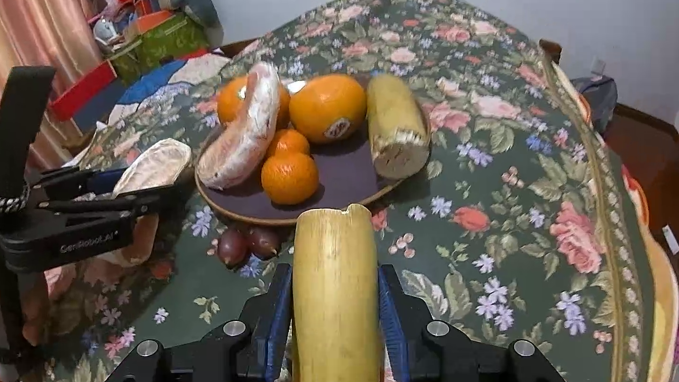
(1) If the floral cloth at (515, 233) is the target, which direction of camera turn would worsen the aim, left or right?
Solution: left
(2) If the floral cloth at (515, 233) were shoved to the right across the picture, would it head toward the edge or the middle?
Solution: the edge
